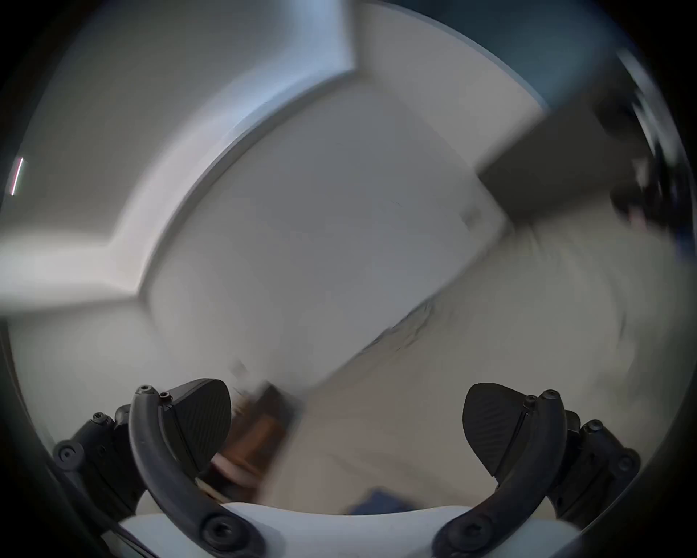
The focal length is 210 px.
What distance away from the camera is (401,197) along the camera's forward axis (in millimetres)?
1308

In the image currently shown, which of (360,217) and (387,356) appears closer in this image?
(387,356)

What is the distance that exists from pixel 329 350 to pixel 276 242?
0.867m

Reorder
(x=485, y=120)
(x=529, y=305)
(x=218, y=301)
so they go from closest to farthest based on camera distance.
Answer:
(x=529, y=305)
(x=485, y=120)
(x=218, y=301)

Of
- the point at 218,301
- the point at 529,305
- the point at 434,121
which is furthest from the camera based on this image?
the point at 218,301

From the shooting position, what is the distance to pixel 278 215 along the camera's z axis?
1412 millimetres

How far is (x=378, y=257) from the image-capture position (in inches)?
53.21

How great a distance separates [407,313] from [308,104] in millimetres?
1886

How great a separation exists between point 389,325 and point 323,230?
31.15 inches

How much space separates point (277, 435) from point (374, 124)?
2.385 metres

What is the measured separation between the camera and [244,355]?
152.0 cm

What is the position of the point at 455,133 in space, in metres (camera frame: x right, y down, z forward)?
(0.776, -1.067, 1.122)

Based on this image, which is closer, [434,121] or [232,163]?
[434,121]

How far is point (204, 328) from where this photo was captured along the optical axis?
1555mm

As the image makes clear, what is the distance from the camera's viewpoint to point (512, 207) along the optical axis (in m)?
1.130

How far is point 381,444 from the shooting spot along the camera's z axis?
47.4 cm

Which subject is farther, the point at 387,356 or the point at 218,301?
the point at 218,301

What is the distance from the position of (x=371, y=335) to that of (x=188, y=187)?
2.005 metres

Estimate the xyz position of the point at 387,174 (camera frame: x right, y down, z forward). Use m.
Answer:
(0.269, -0.736, 1.309)

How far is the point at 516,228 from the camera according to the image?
95.2cm

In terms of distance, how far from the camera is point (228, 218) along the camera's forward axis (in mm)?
1461

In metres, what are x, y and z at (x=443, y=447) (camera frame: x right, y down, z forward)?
(0.207, 0.366, 0.323)

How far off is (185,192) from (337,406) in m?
2.067
